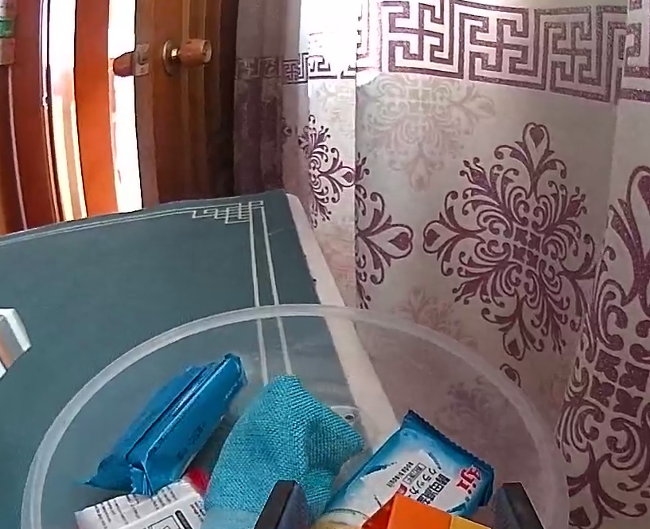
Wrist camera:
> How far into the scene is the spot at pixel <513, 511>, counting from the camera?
8.9 centimetres
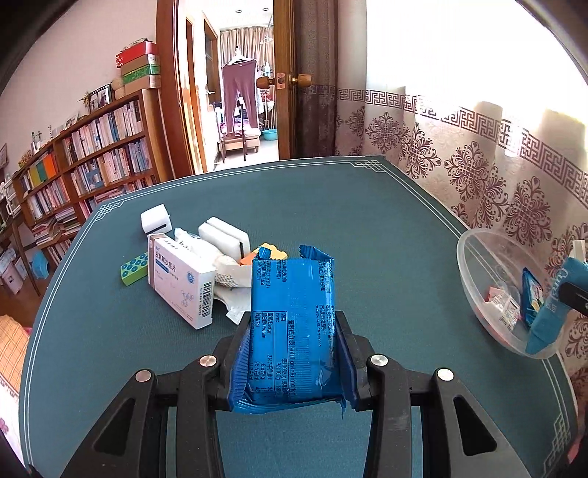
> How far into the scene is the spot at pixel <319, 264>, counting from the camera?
12.5 centimetres
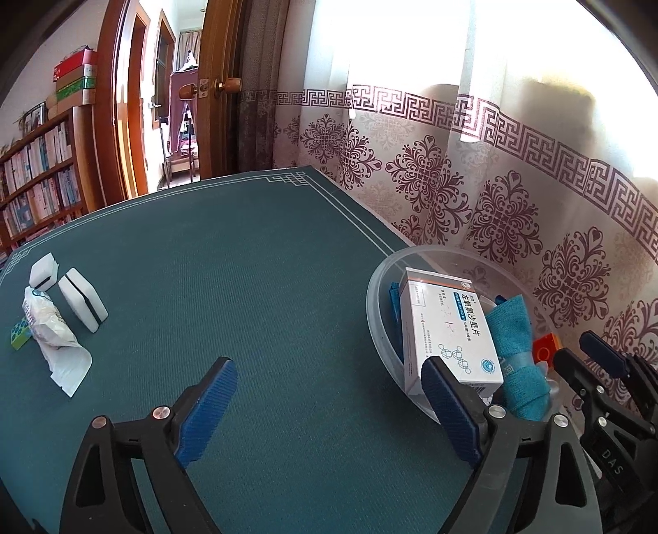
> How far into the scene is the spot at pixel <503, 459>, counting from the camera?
4.5 centimetres
